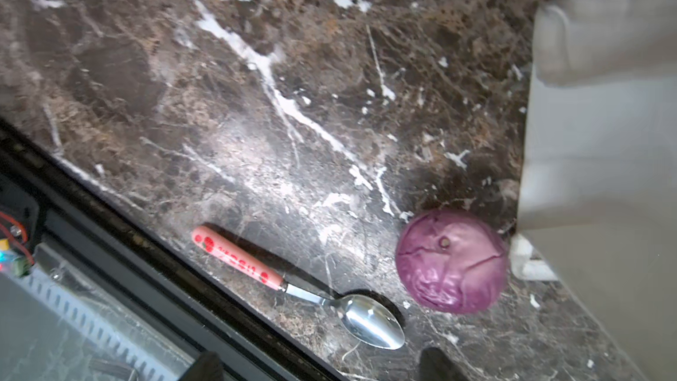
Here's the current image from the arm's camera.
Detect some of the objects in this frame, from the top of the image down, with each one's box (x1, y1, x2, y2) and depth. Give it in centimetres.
purple cabbage: [395, 210, 509, 314]; 15.5 cm
spoon with pink handle: [192, 226, 405, 350]; 21.3 cm
white plastic object: [509, 233, 558, 281]; 18.8 cm

